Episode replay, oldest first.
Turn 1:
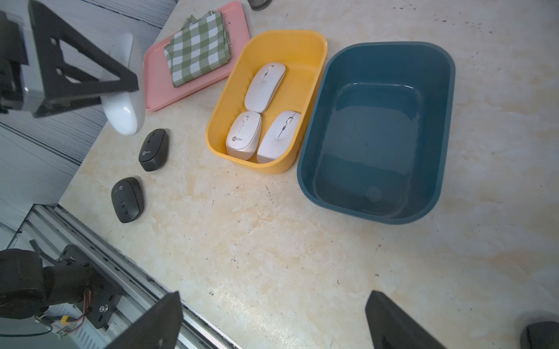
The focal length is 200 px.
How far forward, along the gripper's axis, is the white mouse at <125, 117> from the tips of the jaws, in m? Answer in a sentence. Measured along the approach axis, the fingertips are short of the white mouse at <125, 117> by 0.161 m.
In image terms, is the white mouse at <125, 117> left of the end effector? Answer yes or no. Yes
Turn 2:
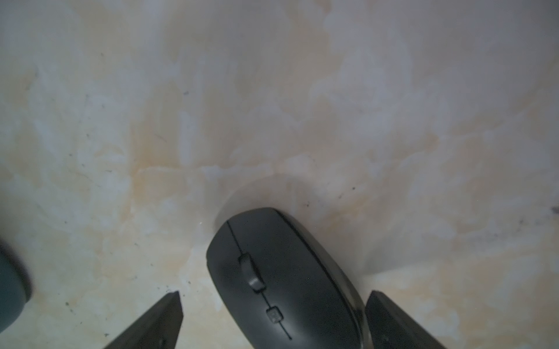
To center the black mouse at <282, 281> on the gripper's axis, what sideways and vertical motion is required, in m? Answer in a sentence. You point straight at the black mouse at <282, 281> after moving 0.002 m right and 0.014 m up.
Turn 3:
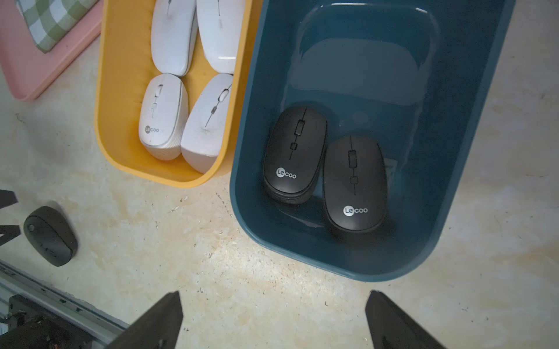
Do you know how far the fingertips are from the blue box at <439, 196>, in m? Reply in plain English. Straight-line range from the fingertips to the blue box at <439, 196>: 0.145 m.
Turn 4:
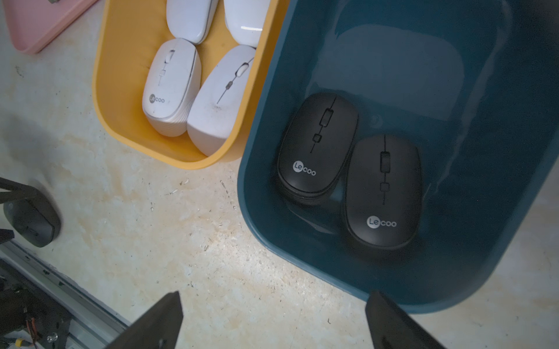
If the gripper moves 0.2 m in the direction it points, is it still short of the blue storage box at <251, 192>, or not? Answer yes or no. No
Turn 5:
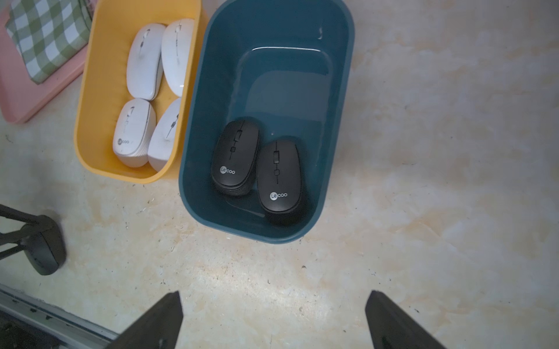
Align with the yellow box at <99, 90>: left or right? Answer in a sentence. Horizontally, the yellow box at <99, 90> is offset from the gripper to the left.
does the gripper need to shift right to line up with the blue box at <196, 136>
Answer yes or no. No
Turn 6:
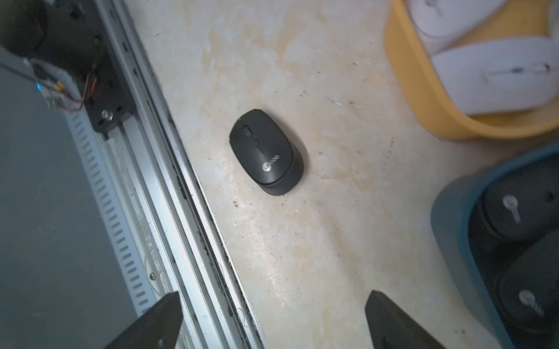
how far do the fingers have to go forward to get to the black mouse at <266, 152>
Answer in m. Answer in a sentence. The gripper's remaining advance to be level with the black mouse at <266, 152> is 0.133 m.
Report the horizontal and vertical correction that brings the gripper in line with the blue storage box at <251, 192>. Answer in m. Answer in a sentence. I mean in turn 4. To line the gripper up with the blue storage box at <251, 192>, it should move 0.020 m left and 0.014 m up.
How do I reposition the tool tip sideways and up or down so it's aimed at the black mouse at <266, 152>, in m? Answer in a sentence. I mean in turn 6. Before approaching the black mouse at <266, 152>, the arm must first move 0.012 m left and 0.024 m up.
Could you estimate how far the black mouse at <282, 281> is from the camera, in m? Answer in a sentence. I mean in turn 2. In camera coordinates, the black mouse at <282, 281> has a depth of 0.086 m.
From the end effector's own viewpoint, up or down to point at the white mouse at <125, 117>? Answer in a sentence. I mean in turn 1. In the gripper's camera frame, the direction toward the white mouse at <125, 117> is up.
